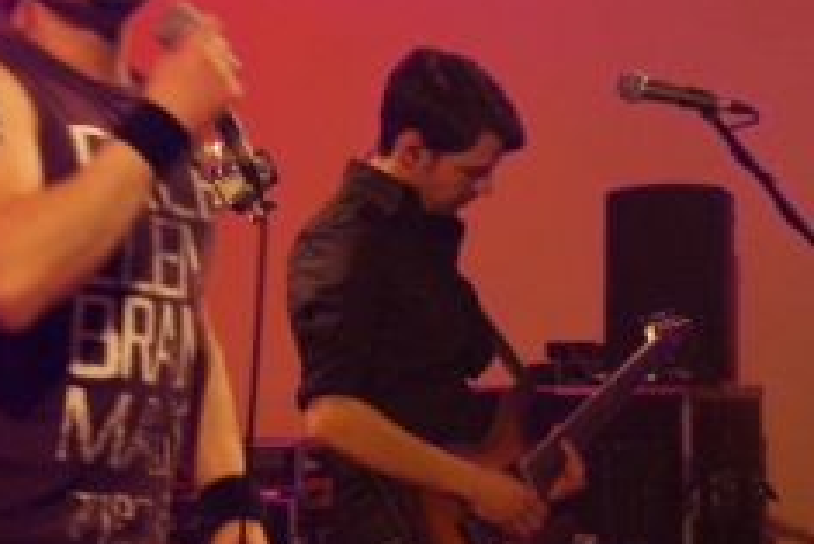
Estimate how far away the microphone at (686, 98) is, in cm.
480.0
